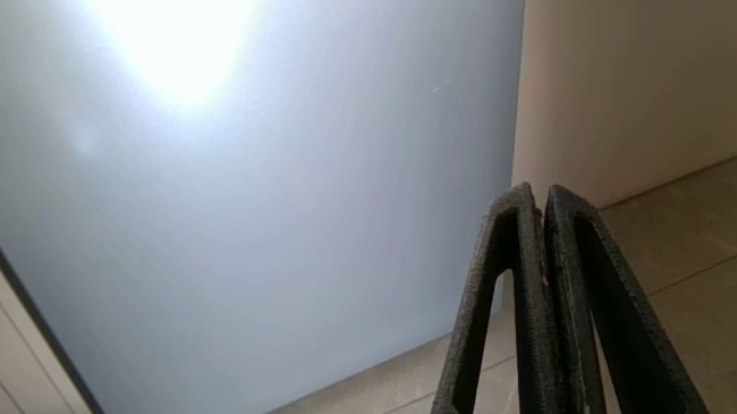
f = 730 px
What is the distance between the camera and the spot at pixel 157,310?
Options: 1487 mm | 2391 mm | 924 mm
924 mm

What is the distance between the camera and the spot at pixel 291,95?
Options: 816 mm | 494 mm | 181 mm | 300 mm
816 mm

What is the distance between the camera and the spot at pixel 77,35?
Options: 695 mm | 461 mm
695 mm

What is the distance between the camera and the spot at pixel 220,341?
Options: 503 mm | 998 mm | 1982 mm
998 mm

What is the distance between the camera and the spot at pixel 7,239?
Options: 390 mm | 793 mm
793 mm

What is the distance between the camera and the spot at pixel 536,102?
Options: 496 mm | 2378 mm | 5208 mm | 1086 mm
1086 mm

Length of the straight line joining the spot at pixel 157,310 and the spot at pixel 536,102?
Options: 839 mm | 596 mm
596 mm

